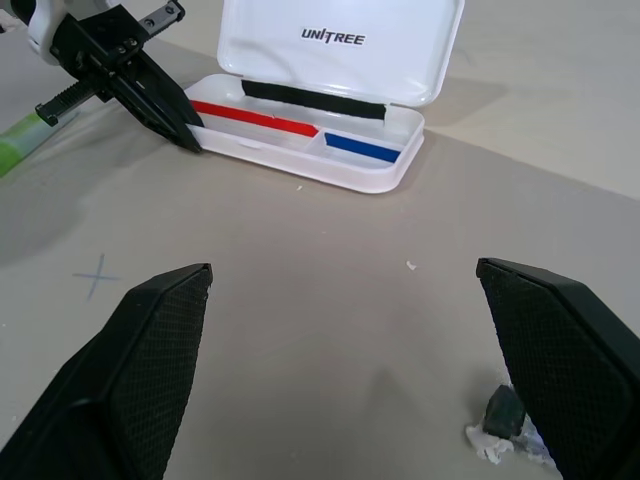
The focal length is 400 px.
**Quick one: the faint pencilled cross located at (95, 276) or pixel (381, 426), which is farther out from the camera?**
the faint pencilled cross located at (95, 276)

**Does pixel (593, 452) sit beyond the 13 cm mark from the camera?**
no

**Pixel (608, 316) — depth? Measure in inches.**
2.6 in

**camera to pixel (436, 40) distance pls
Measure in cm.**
25.2 cm

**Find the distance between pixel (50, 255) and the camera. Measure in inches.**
8.4 in

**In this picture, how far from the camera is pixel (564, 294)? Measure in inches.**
2.8 in

